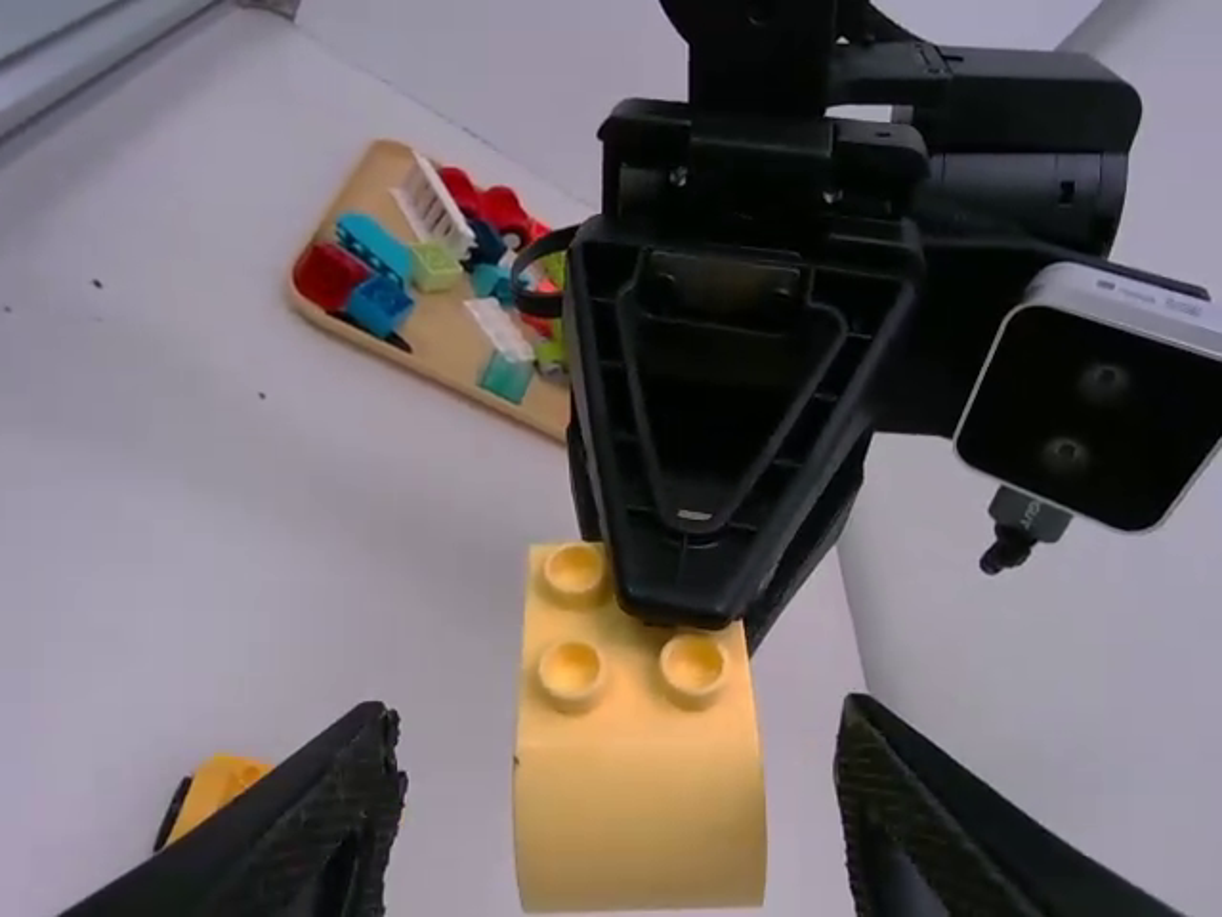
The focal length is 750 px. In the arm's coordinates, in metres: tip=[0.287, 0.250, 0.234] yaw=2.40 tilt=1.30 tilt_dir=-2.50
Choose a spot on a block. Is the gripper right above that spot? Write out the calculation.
Block: at (638, 768)
Where the gripper would land: (618, 741)
Offset right in the image ≈ 0.002 m
Offset up in the image ≈ -0.004 m
Image right, in the arm's axes = (cos(yaw), sin(yaw)) = (cos(2.40), sin(2.40)) = (-0.737, 0.675)
Image up, in the arm's axes = (-sin(yaw), cos(yaw)) = (-0.675, -0.737)
Move = offset right × image right + offset up × image up = 0.002 × (-0.737, 0.675) + (-0.004) × (-0.675, -0.737) = (0.001, 0.004) m
Goal = tip + move = (0.287, 0.250) + (0.001, 0.004) = (0.288, 0.254) m
Distance to move = √(0.001² + 0.004²) = 0.004 m
Lined up (within 0.02 m)? 0.004 < 0.02, so yes
